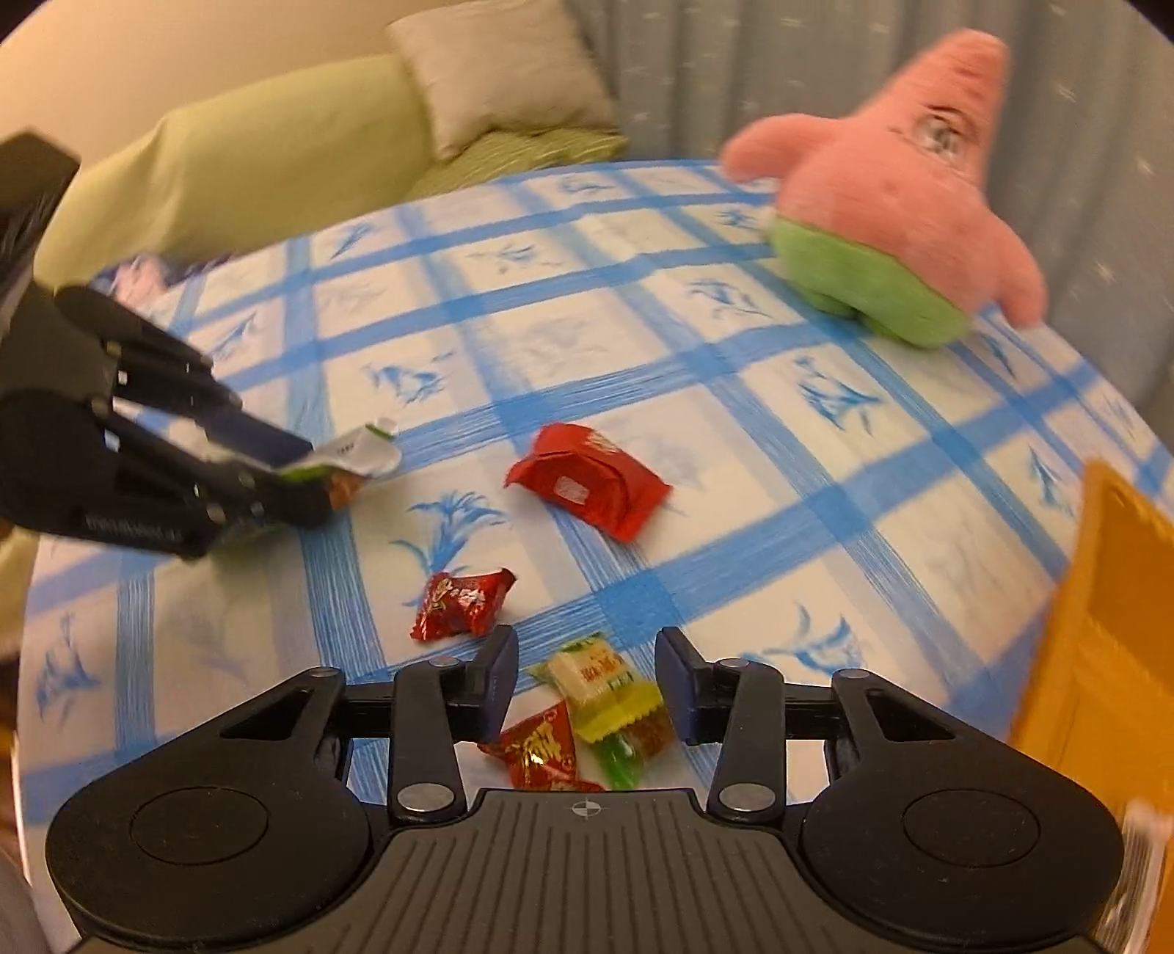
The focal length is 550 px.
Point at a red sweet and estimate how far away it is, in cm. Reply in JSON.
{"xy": [458, 604], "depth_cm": 19.1}
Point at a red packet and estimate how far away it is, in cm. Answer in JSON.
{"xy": [572, 465], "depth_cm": 22.8}
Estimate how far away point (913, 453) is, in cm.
26.5
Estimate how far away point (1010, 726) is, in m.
0.17
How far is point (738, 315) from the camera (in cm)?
33.8
